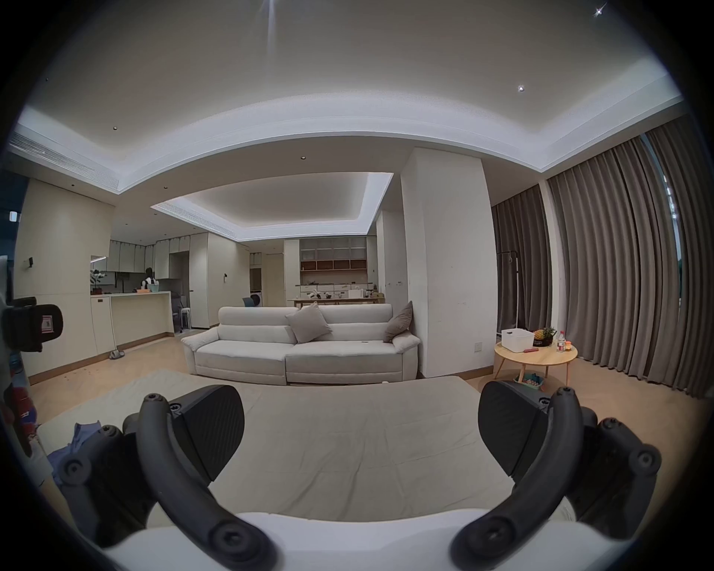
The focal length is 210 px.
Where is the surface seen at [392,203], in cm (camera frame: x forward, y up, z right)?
(344.7, 142.6, 61.5)

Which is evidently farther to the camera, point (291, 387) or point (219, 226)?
point (219, 226)

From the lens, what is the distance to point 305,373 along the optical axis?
1932 mm

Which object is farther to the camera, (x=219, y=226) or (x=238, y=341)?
(x=219, y=226)

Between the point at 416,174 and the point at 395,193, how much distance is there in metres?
1.22

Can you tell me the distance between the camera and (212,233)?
443.0 cm

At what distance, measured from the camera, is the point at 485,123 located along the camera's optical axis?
171.6cm

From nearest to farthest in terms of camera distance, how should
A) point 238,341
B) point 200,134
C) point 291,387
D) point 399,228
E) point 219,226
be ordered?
point 291,387 → point 200,134 → point 238,341 → point 399,228 → point 219,226

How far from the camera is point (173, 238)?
13.703 feet

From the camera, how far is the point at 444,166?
1793mm

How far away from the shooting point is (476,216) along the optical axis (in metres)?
1.81

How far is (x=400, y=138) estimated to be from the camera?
1.65m

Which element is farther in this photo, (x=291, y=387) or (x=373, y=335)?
(x=373, y=335)

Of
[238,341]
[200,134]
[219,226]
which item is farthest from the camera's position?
[219,226]

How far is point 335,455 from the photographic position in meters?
0.53

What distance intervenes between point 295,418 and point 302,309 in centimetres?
184.1

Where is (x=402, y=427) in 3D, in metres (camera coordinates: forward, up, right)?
(0.668, -0.533, 0.174)

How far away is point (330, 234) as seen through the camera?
5488 millimetres

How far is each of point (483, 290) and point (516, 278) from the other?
1752 mm

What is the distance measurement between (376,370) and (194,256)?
5024mm

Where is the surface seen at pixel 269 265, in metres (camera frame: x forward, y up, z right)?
(6.130, 0.617, -2.659)

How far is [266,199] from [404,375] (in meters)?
3.72

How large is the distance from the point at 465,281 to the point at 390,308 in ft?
3.39
